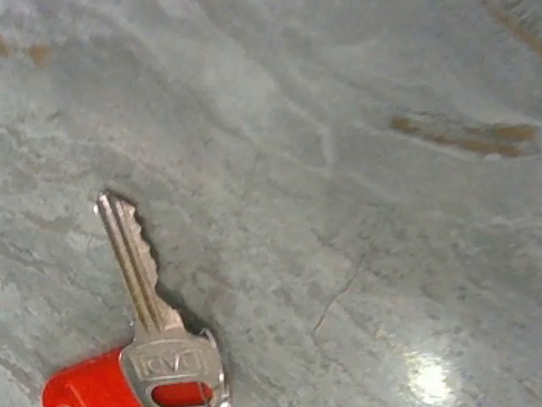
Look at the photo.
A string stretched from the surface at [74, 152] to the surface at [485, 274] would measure three inches.
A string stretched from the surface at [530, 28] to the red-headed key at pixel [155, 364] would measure four inches.
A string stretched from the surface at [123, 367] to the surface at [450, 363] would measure three inches.
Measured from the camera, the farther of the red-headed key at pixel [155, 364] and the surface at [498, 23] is the red-headed key at pixel [155, 364].
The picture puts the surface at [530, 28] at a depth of four inches.
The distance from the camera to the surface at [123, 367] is five inches.
